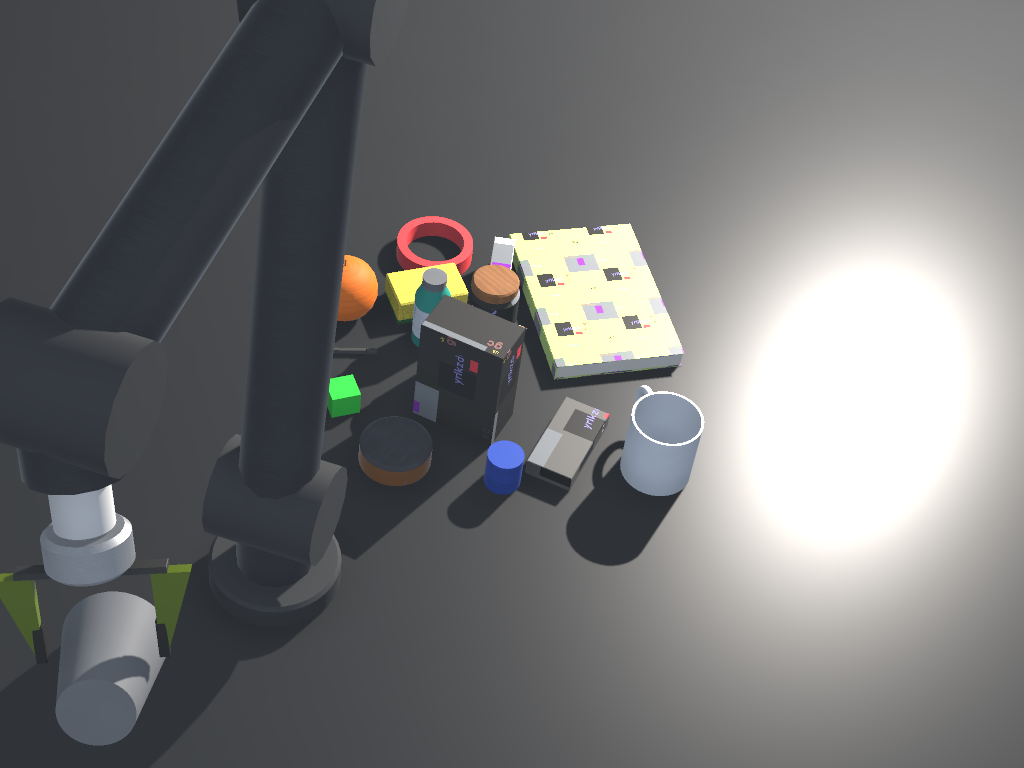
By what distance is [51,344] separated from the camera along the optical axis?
1305 mm

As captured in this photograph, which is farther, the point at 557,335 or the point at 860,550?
the point at 557,335

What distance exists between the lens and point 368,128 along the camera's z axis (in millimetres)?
2500

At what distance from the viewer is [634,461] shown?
2067mm

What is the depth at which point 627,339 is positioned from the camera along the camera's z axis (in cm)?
223.1

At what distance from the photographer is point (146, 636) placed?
1.46 m

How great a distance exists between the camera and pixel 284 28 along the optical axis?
1442 millimetres

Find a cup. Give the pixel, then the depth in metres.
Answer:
(106,666), 1.409 metres

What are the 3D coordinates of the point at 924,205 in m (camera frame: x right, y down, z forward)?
(0.584, -0.253, 2.511)

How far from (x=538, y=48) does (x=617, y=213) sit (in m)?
0.38

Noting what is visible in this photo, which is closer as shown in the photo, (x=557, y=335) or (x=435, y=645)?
(x=435, y=645)

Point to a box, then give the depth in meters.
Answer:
[567,443], 2.100 meters

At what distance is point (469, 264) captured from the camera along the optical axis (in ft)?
7.62

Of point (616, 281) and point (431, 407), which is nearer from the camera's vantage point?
point (431, 407)

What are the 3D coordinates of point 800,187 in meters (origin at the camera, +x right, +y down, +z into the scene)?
(0.408, -0.278, 2.510)

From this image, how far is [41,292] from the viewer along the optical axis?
221.2 cm

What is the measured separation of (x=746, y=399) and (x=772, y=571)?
0.879 ft

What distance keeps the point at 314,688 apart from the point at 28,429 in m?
0.64

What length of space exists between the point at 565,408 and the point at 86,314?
0.90m
